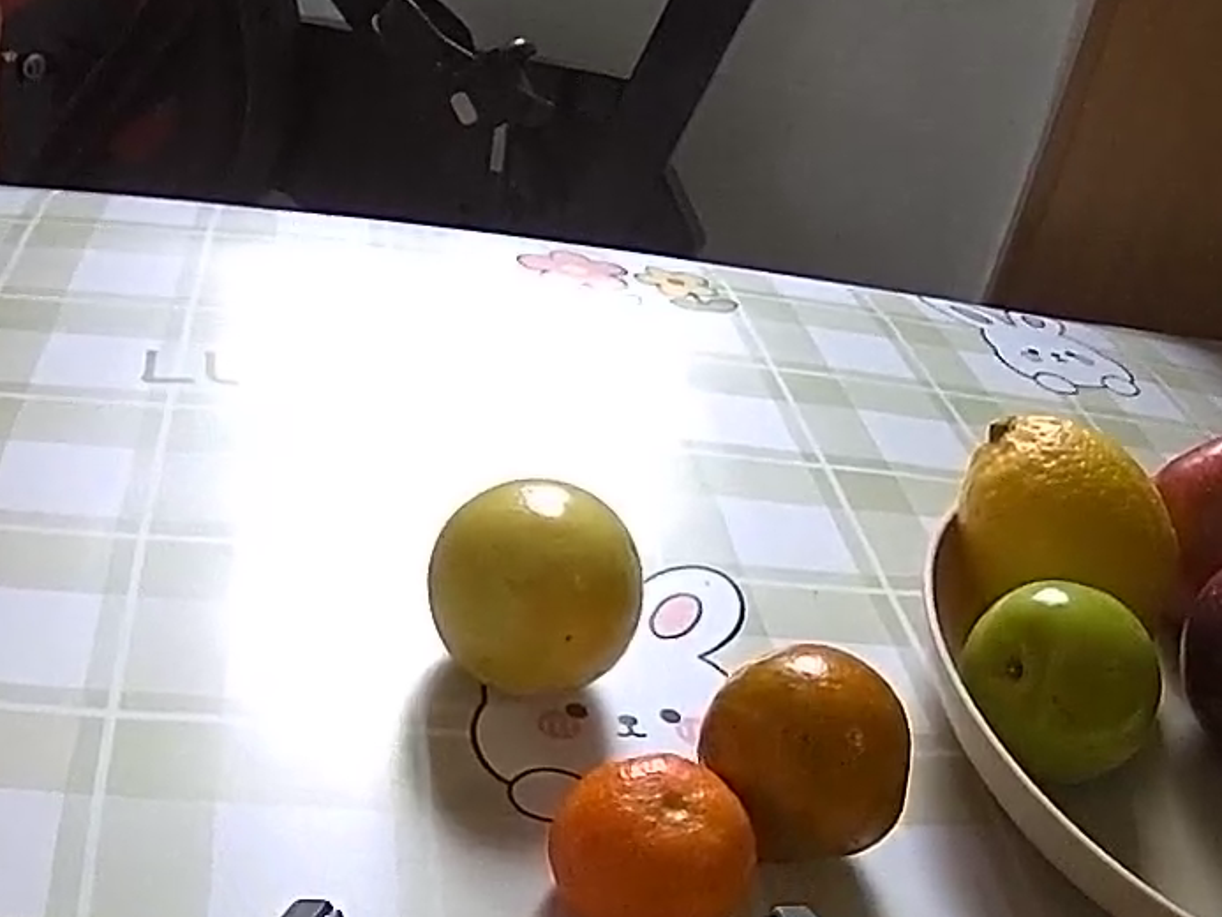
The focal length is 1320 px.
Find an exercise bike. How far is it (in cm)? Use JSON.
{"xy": [164, 62], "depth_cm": 111.4}
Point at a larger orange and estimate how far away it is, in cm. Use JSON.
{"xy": [655, 850], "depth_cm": 22.5}
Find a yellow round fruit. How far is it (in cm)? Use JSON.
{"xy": [536, 565], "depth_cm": 26.4}
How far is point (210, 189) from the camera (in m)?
1.173
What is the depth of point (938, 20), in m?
1.212
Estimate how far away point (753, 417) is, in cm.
41.0
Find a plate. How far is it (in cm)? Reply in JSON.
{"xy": [1203, 850], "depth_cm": 28.2}
